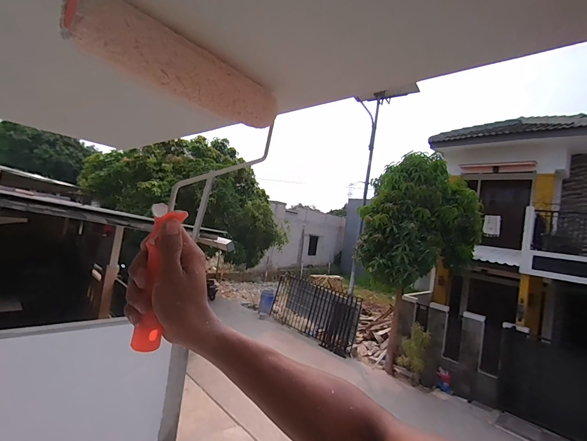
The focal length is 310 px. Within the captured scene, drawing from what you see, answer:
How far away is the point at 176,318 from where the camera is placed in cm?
32.4

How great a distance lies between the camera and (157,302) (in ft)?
1.056

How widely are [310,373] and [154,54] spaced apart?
369 millimetres

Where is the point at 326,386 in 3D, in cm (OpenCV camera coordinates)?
(3.7, 19.1, 35.9)

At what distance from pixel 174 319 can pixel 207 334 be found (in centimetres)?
3.8

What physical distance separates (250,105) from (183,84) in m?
0.086

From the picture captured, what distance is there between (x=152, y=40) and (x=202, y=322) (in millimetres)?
277

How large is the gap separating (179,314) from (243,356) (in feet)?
0.277

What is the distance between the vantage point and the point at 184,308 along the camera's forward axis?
323 millimetres

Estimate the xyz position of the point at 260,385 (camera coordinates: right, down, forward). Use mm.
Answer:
(-37, 184, 347)

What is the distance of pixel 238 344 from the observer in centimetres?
34.5

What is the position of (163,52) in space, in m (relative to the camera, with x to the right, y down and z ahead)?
(-0.121, -0.155, 0.287)

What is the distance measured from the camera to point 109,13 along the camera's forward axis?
0.823ft

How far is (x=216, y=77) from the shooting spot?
0.337m

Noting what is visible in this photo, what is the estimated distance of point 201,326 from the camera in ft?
1.089

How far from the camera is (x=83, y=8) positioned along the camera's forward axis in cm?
23.8

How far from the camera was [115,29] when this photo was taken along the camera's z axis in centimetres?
25.7
